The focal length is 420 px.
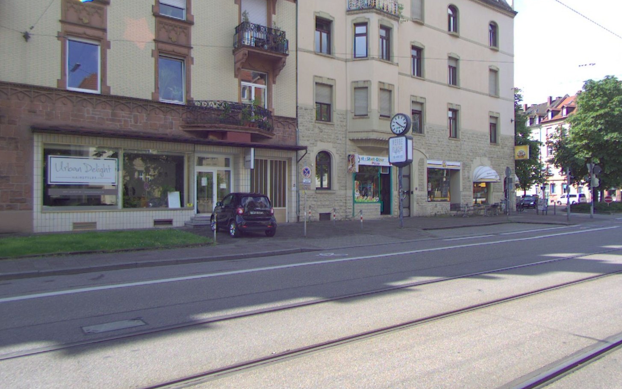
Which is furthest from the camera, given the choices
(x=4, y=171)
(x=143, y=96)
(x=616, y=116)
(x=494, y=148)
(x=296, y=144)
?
(x=616, y=116)

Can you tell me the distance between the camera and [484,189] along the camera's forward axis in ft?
106

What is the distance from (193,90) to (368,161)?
35.2 ft

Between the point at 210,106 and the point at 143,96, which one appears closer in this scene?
the point at 143,96

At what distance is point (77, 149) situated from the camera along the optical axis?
1741 centimetres

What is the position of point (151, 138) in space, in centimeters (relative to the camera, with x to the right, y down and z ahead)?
(-656, -223, 1685)

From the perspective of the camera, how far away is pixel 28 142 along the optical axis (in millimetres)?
14192

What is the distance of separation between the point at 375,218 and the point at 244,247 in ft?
39.2

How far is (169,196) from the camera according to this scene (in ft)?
57.5

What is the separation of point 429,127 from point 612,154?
27.5 metres

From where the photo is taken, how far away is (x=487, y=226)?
2182 cm

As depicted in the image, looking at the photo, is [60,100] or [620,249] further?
[60,100]

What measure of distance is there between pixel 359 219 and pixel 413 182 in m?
6.95

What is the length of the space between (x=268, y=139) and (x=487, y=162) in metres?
19.3

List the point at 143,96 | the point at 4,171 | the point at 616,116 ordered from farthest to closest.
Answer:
1. the point at 616,116
2. the point at 143,96
3. the point at 4,171

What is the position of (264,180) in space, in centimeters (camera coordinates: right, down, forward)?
(-229, -64, 2049)

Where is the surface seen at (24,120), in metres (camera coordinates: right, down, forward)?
(-10.06, -2.51, 14.11)

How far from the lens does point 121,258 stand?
383 inches

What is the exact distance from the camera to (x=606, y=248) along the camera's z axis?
39.3 feet

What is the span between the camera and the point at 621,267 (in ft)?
29.8

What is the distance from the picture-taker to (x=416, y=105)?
27611 millimetres

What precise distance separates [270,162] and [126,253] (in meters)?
11.1
